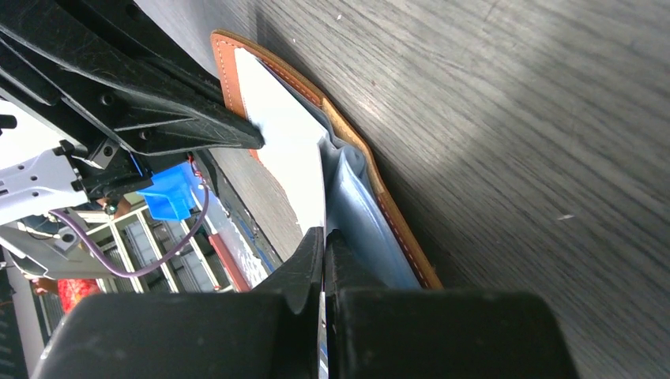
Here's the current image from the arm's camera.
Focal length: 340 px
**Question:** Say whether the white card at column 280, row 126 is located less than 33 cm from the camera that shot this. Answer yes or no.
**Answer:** yes

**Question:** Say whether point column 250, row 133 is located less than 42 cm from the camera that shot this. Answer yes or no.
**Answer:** yes

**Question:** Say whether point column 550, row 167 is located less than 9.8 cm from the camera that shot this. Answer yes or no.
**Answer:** yes

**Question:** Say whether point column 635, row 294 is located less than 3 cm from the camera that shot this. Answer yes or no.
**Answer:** no

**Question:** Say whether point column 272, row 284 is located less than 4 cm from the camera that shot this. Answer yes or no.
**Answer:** no

